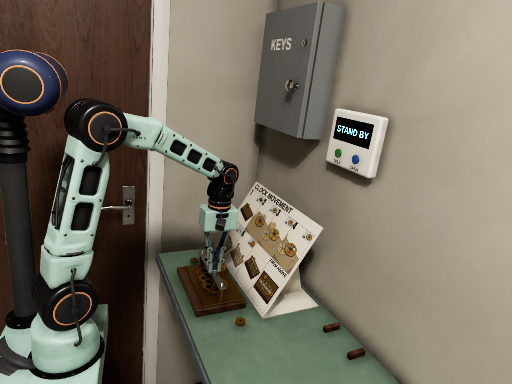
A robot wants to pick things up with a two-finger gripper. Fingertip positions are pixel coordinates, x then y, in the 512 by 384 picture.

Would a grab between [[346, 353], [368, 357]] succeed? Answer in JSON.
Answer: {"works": false, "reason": "blocked"}

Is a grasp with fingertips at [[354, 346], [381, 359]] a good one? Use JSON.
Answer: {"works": false, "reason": "slips"}

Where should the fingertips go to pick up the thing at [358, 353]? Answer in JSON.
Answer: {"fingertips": [[350, 347], [362, 364]]}

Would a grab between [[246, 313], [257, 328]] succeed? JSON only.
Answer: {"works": false, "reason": "misses"}

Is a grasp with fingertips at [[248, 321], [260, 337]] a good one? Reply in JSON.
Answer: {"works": false, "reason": "misses"}

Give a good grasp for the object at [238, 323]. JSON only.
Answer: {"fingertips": [[230, 322], [249, 325]]}

